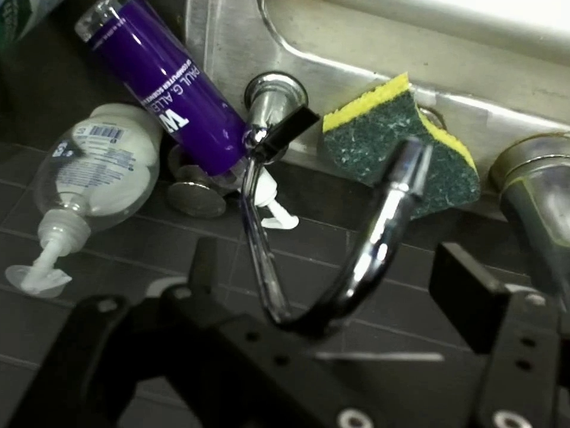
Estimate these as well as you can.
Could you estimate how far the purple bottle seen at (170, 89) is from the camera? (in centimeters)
27.5
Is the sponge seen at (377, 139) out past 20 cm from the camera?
yes
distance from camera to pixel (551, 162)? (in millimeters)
314
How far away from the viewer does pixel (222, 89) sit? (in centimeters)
32.5
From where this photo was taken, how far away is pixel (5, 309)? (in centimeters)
29.9
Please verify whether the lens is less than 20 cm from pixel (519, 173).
no
